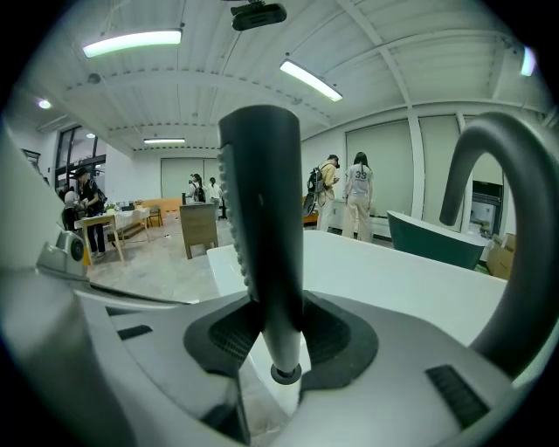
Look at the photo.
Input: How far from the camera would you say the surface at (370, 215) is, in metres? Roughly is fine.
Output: 2.72 metres
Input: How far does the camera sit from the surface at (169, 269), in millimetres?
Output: 1320 millimetres
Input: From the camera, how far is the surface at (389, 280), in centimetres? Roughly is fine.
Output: 50 centimetres
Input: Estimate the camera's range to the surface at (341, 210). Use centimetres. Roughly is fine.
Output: 272 centimetres
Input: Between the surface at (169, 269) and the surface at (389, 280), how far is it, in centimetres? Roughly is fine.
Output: 211 centimetres
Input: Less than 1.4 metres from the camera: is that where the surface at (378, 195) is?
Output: No
